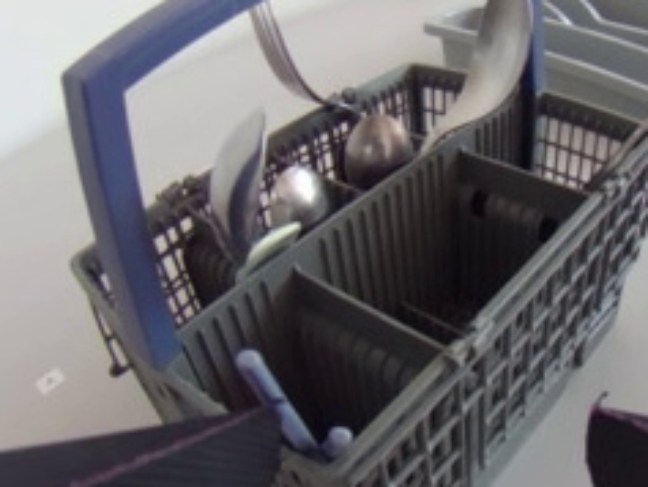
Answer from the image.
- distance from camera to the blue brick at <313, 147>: not in frame
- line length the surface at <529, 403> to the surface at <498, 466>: 3.6 centimeters
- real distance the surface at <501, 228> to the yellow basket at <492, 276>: yellow basket not found
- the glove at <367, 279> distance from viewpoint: not in the image
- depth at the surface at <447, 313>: 29.7 centimeters
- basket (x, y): <433, 280>
